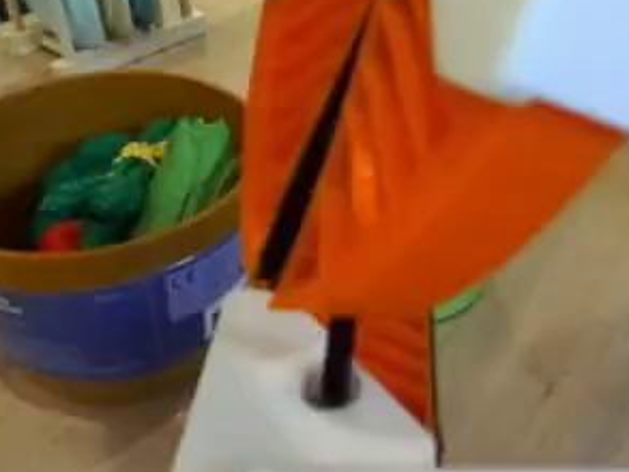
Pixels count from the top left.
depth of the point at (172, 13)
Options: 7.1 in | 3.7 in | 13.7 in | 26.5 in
26.5 in

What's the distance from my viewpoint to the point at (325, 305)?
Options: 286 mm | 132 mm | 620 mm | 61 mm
132 mm

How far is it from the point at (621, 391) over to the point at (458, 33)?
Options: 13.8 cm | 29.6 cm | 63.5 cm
29.6 cm

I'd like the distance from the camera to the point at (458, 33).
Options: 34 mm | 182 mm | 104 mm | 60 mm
104 mm

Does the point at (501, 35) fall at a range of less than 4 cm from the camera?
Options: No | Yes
No

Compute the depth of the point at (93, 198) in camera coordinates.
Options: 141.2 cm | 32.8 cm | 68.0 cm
32.8 cm

